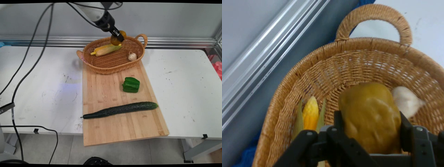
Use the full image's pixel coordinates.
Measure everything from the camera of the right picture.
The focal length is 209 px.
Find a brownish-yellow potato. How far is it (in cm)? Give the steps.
Pixel: (371, 116)
Endpoints: (343, 120), (400, 117)
Span in the image = √((400 - 343)² + (120 - 117)²) = 57 px
True span ≈ 4.2 cm
Depth = focal length · true span / span in the image = 209 · 4.2 / 57 = 15.4 cm
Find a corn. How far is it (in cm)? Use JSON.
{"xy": [311, 112], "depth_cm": 33.7}
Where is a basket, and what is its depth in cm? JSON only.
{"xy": [336, 69], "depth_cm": 36.7}
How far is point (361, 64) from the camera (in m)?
0.365
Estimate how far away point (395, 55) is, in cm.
33.6
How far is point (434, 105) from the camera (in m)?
0.310
